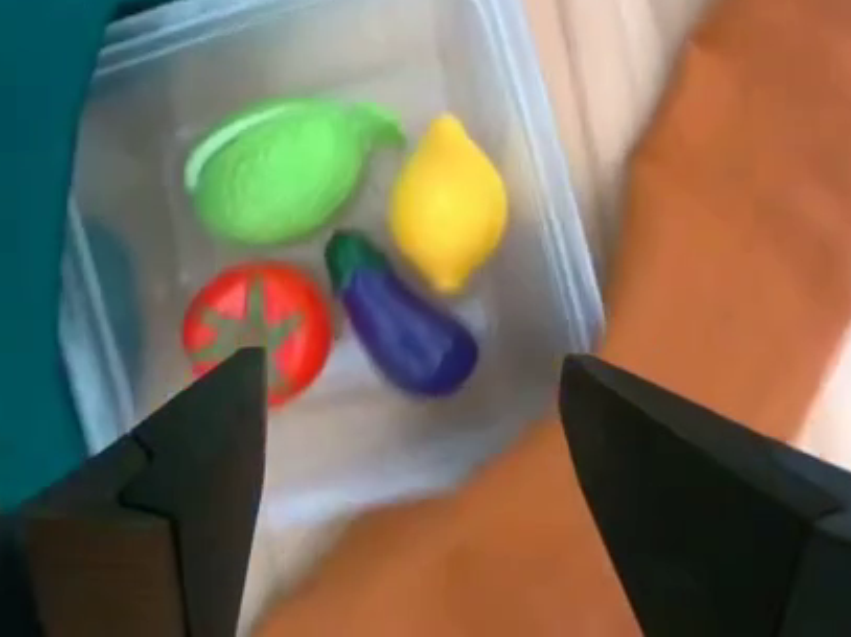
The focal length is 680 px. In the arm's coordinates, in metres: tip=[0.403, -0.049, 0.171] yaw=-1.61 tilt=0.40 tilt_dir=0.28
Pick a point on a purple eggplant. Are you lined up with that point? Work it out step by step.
Purple eggplant: pixel (406, 328)
Spot straight below the gripper: (425, 327)
Offset right in the image ≈ -0.007 m
Offset up in the image ≈ -0.001 m
Image right, in the arm's axes = (cos(yaw), sin(yaw)) = (cos(-1.61), sin(-1.61)) = (-0.039, -0.999)
Image up, in the arm's axes = (-sin(yaw), cos(yaw)) = (0.999, -0.039)
Move = offset right × image right + offset up × image up = -0.007 × (-0.039, -0.999) + (-0.001) × (0.999, -0.039) = (-0.001, 0.007) m
Target = tip + move = (0.403, -0.049) + (-0.001, 0.007) = (0.402, -0.042) m
Distance to move = √((-0.001)² + 0.007²) = 0.007 m
Lined up (within 0.02 m)? 0.007 < 0.02, so yes
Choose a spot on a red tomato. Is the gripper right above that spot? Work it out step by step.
Red tomato: pixel (258, 331)
Spot straight below the gripper: (425, 327)
Offset right in the image ≈ -0.058 m
Offset up in the image ≈ -0.001 m
Image right, in the arm's axes = (cos(yaw), sin(yaw)) = (cos(-1.61), sin(-1.61)) = (-0.039, -0.999)
Image up, in the arm's axes = (-sin(yaw), cos(yaw)) = (0.999, -0.039)
Move = offset right × image right + offset up × image up = -0.058 × (-0.039, -0.999) + (-0.001) × (0.999, -0.039) = (0.001, 0.058) m
Target = tip + move = (0.403, -0.049) + (0.001, 0.058) = (0.404, 0.009) m
Distance to move = √(0.001² + 0.058²) = 0.058 m
Lined up (within 0.02 m)? 0.058 ≥ 0.02, so no
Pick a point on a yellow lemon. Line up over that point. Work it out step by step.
Yellow lemon: pixel (448, 203)
Spot straight below the gripper: (425, 327)
Offset right in the image ≈ 0.008 m
Offset up in the image ≈ 0.043 m
Image right, in the arm's axes = (cos(yaw), sin(yaw)) = (cos(-1.61), sin(-1.61)) = (-0.039, -0.999)
Image up, in the arm's axes = (-sin(yaw), cos(yaw)) = (0.999, -0.039)
Move = offset right × image right + offset up × image up = 0.008 × (-0.039, -0.999) + 0.043 × (0.999, -0.039) = (0.043, -0.010) m
Target = tip + move = (0.403, -0.049) + (0.043, -0.010) = (0.446, -0.059) m
Distance to move = √(0.043² + (-0.010)²) = 0.044 m
Already lined up (within 0.02 m)? 0.044 ≥ 0.02, so no
